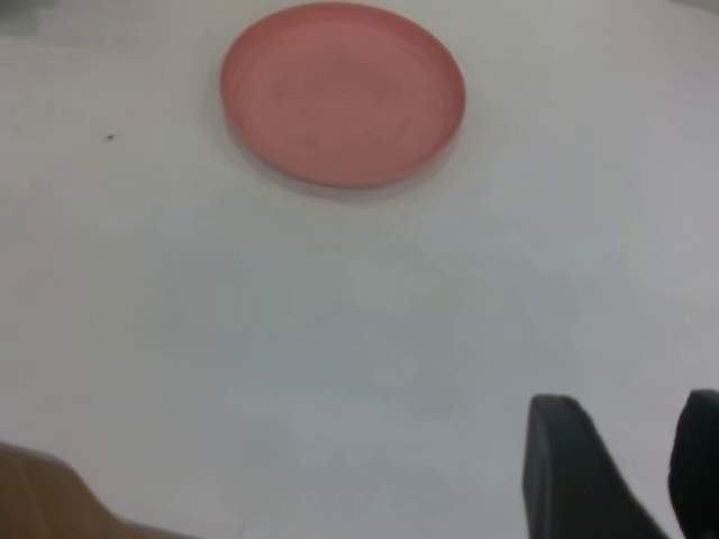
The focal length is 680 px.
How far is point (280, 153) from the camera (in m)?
0.546
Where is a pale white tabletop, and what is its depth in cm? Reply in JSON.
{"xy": [338, 337], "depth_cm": 47.1}
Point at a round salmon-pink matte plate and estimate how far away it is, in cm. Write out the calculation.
Pixel: (343, 92)
Edges: (221, 95), (465, 95)
Size in the image = 465 − 221 = 244 px
Real size ≈ 20.5 cm
Depth = focal length × real size ÷ size in the image = 680 × 20.5 ÷ 244 = 57.1 cm
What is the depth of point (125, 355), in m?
0.452
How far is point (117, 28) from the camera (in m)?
0.605
